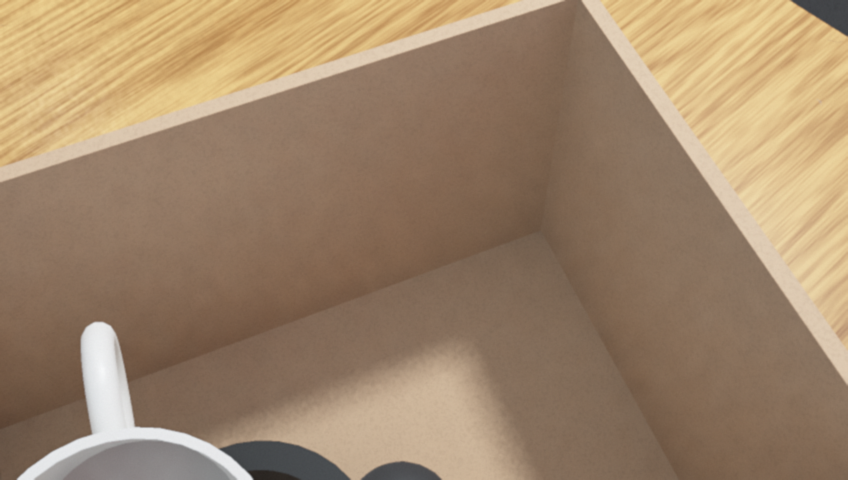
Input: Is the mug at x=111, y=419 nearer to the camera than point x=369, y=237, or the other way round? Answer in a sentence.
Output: In the depth comparison of point x=369, y=237 and the mug at x=111, y=419, the closer one is the mug at x=111, y=419.
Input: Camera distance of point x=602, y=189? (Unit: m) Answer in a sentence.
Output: Relative to the camera, point x=602, y=189 sits at a depth of 0.370 metres.
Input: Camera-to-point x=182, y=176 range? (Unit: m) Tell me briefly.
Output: Point x=182, y=176 sits 0.325 metres from the camera.
